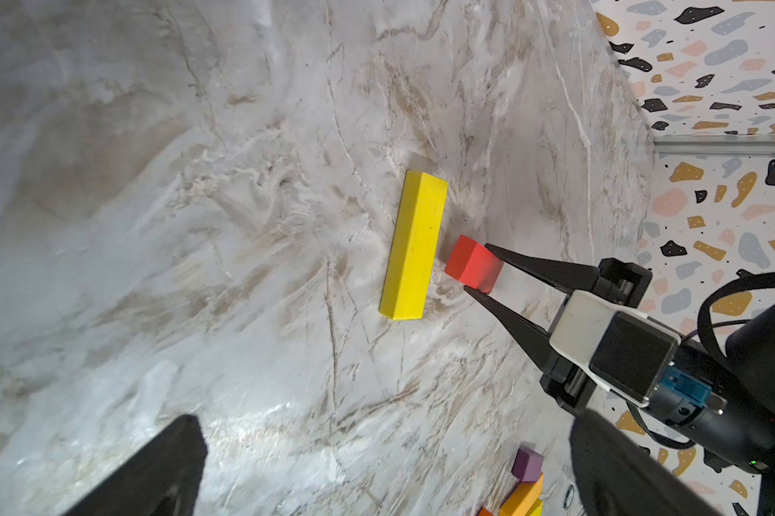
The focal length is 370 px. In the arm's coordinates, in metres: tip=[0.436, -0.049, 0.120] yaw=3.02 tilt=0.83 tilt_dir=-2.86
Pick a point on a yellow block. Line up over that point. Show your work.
Yellow block: pixel (421, 209)
Going straight down, the gripper lands at: (222, 307)
Error right in the image ≈ 0.119 m
Error up in the image ≈ 0.031 m
Image right, in the arm's axes = (cos(yaw), sin(yaw)) = (cos(3.02), sin(3.02)) = (-0.993, 0.121)
Image up, in the arm's axes = (-sin(yaw), cos(yaw)) = (-0.121, -0.993)
Move = error right * image right + error up * image up = 0.119 * (-0.993, 0.121) + 0.031 * (-0.121, -0.993) = (-0.122, -0.016) m
New position = tip + move = (0.436, -0.049) + (-0.122, -0.016) = (0.314, -0.065) m
Distance to move = sqrt((-0.122)^2 + (-0.016)^2) = 0.123 m
Lined up to begin with (within 0.02 m)? 0.123 >= 0.02, so no
